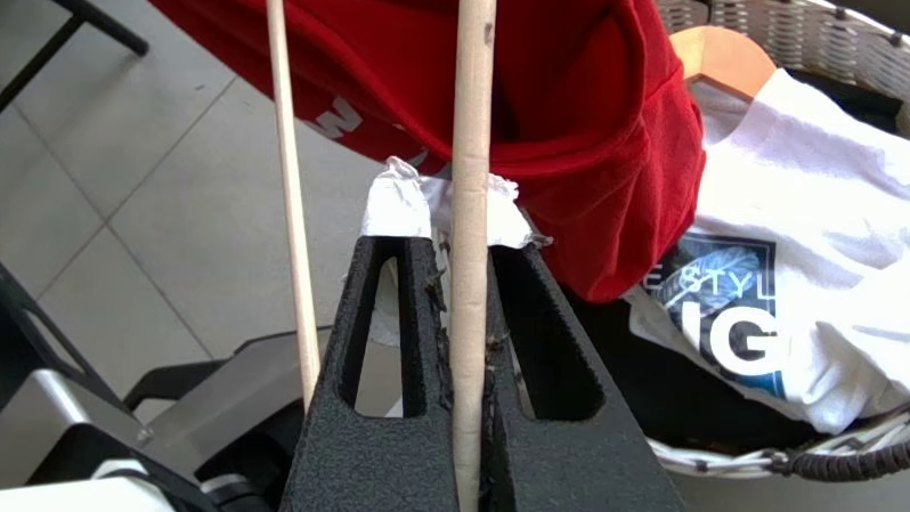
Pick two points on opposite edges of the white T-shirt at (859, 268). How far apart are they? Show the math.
Physical size ≈ 19.5 cm
Endpoints: (802, 421), (908, 140)
Size in the image = sqrt((908 - 802)^2 + (421 - 140)^2) = 300 px
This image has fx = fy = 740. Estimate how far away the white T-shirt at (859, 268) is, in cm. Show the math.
Depth = focal length * physical size / size in the image = 740 * 19.5 / 300 = 48.1 cm
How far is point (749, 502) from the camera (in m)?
0.738
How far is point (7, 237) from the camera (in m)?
1.262
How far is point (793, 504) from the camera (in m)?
0.725
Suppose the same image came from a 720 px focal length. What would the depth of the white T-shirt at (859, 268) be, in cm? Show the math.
Depth = focal length * physical size / size in the image = 720 * 19.5 / 300 = 46.8 cm
